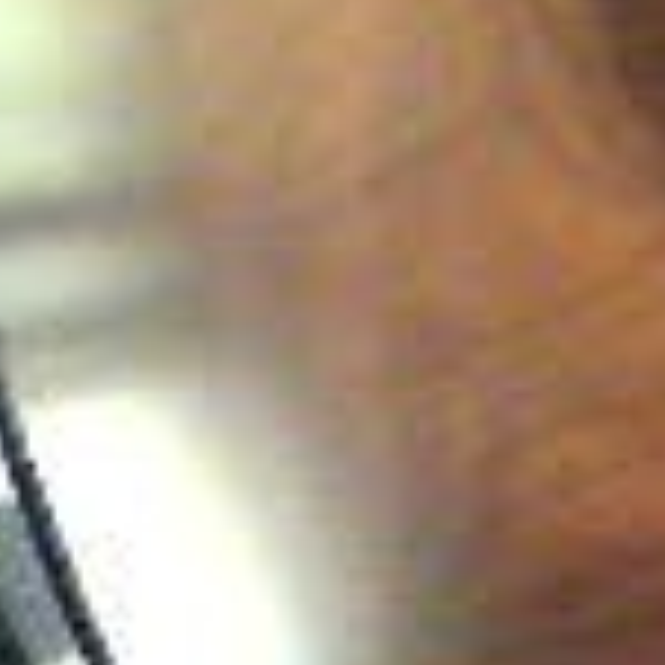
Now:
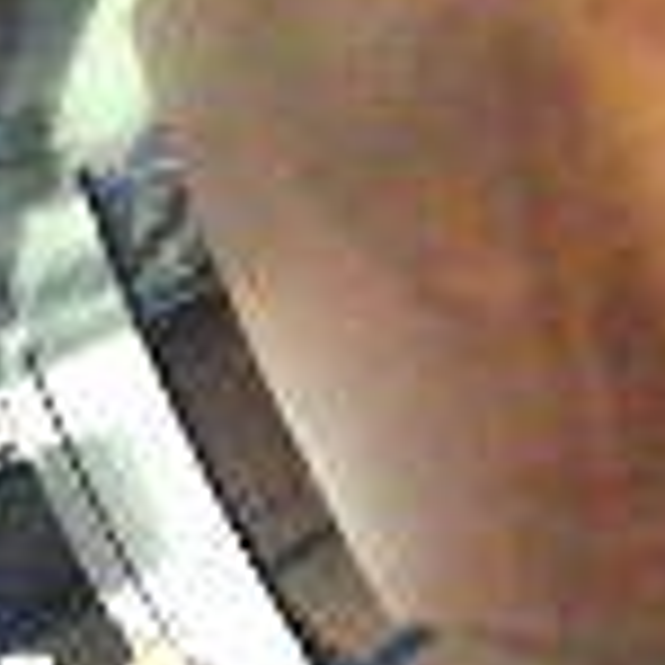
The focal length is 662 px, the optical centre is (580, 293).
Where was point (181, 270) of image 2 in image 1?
hidden
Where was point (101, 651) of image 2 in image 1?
out of view
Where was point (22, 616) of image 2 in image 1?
out of view
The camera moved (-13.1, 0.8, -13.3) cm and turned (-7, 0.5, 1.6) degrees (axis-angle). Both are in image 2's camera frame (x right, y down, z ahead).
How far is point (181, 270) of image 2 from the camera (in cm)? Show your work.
Same point in image 1: hidden, so can't triangulate
Depth by eye ≈ 173.6 cm
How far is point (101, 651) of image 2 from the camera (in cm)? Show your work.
Same point in image 1: out of view, so can't triangulate
Depth by eye ≈ 482.9 cm
